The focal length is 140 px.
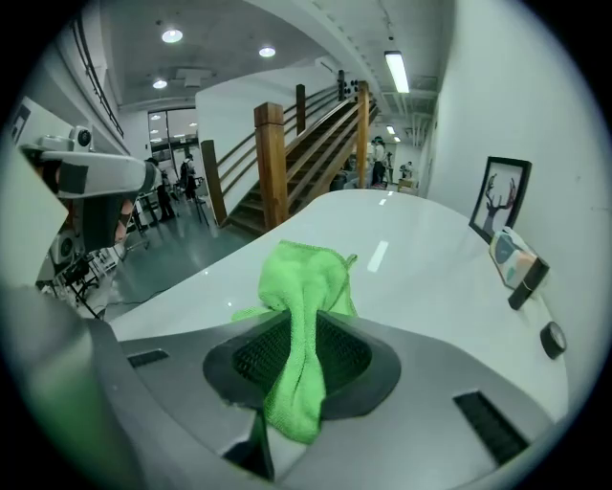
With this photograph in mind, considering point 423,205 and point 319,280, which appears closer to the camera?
point 319,280

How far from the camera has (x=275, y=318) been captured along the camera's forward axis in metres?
0.095

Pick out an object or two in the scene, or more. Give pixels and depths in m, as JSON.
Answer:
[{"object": "white tabletop", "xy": [421, 268], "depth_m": 0.166}, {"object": "green cloth", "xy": [300, 297], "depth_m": 0.114}]

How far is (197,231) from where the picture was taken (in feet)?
6.782

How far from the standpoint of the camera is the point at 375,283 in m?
0.153

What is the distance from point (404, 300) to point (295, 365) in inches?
4.86

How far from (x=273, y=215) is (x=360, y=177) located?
2.039 meters

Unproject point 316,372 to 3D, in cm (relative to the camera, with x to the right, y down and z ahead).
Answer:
(0.7, 10.0, 8.8)

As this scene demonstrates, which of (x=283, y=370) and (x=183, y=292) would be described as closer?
(x=283, y=370)

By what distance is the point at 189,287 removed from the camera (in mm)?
153

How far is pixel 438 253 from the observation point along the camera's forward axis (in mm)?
190

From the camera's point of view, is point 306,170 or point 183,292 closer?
point 183,292

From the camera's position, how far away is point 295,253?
0.466 feet

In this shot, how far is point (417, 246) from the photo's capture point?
0.693ft

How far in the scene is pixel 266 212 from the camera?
1189 millimetres

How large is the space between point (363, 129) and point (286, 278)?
288.6cm

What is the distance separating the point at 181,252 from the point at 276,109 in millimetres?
1986

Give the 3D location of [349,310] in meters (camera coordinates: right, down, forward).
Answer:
(0.039, 0.061, 0.119)
